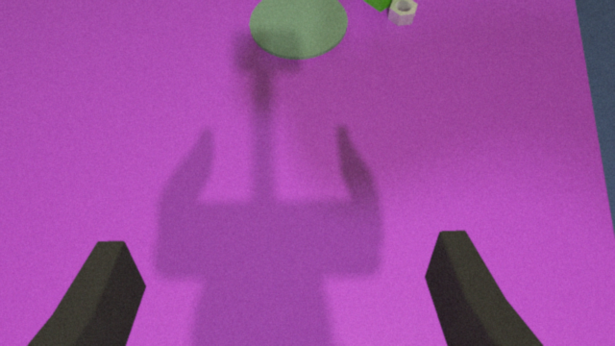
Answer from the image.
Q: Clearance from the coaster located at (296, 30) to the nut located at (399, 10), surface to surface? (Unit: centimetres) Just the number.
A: 4.3
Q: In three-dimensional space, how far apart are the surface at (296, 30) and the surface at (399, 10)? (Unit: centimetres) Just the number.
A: 11.3
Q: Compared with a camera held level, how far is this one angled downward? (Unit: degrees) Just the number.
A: 62
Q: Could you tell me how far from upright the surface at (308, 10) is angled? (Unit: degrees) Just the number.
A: 90
